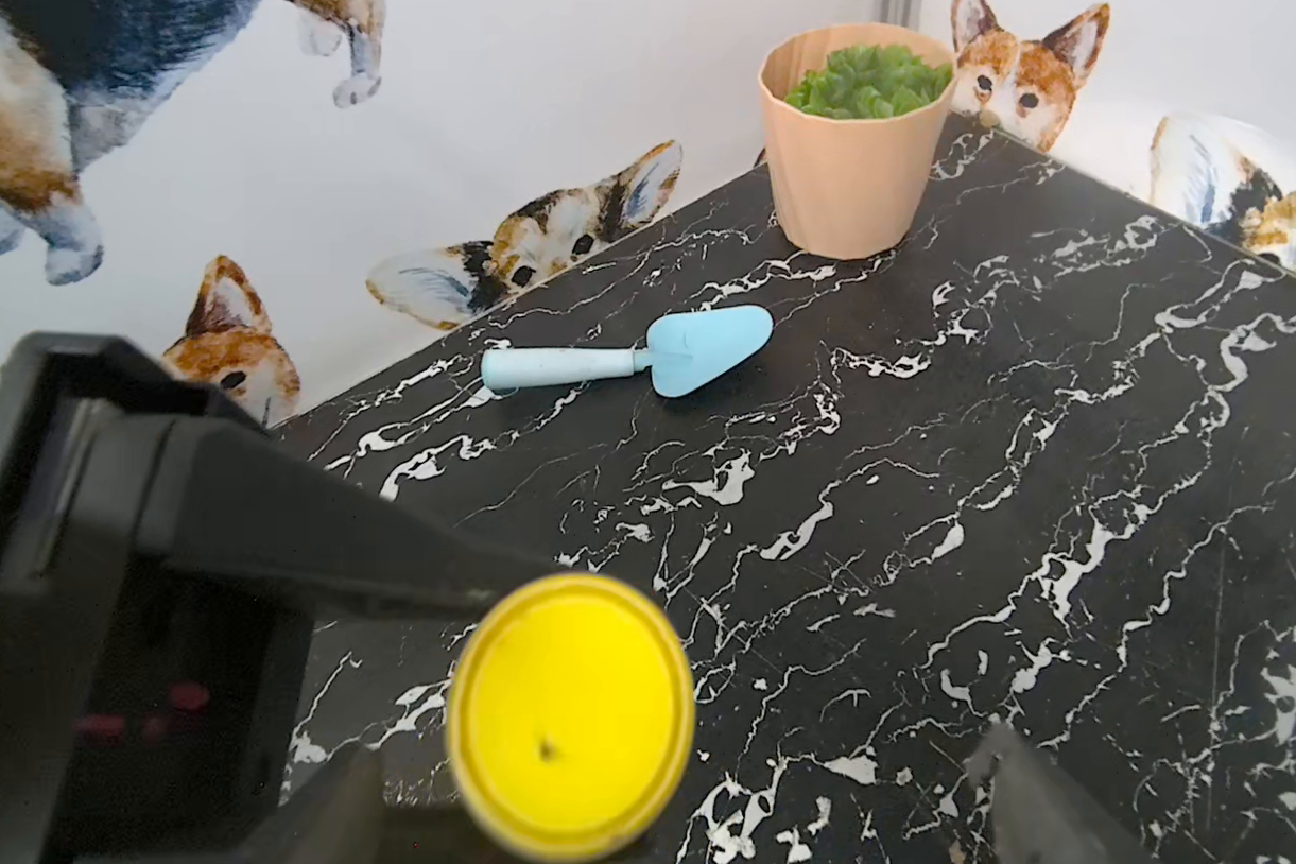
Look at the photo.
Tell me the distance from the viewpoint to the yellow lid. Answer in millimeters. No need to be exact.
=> 95 millimetres
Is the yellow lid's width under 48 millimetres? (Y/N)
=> Y
